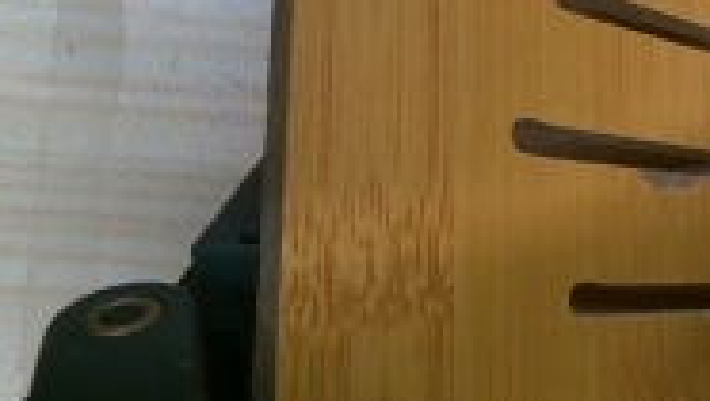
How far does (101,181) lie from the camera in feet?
0.432

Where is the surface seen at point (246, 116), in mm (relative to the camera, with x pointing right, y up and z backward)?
(-16, 13, -133)

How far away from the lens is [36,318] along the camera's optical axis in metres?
0.130

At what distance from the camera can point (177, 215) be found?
13.2 cm

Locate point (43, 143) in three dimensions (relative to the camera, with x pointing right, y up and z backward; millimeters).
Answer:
(-44, 9, -132)

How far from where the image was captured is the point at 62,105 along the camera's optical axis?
0.132 meters

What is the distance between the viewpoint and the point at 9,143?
0.433 ft

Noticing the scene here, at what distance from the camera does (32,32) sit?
0.133m

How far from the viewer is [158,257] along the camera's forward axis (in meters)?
0.131

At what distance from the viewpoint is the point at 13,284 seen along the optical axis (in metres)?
0.130

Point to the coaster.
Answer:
[486, 47]

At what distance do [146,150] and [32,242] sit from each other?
2.0 centimetres
